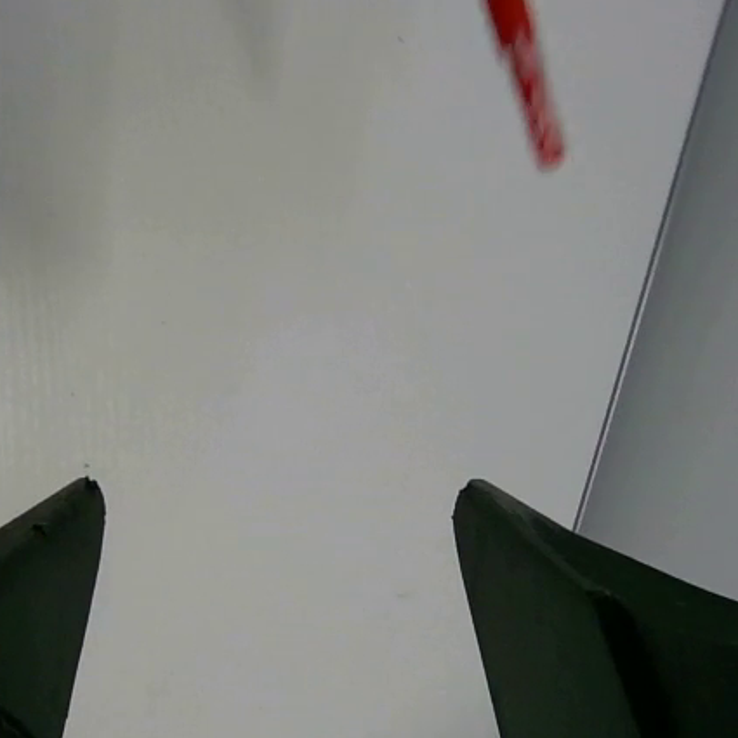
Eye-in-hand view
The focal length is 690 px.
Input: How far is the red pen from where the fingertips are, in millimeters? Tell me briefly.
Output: I'd put it at 128 mm.
